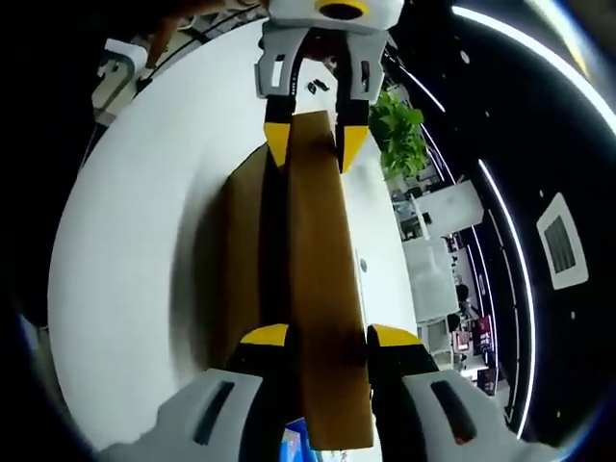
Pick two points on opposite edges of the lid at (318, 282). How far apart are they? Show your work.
Physical span ≈ 3.8 cm
Edges: (291, 286), (356, 278)
Span in pixels = √((356 − 291)² + (286 − 278)²) = 65 px
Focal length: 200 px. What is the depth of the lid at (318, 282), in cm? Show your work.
Distance from the camera = focal length × physical span ÷ span in pixels = 200 × 3.8 ÷ 65 = 11.7 cm
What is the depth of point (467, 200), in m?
4.455
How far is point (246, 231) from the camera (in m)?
0.180
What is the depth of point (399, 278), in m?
0.822
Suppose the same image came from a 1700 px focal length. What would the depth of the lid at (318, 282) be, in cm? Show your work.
Distance from the camera = focal length × physical span ÷ span in pixels = 1700 × 3.8 ÷ 65 = 99.4 cm
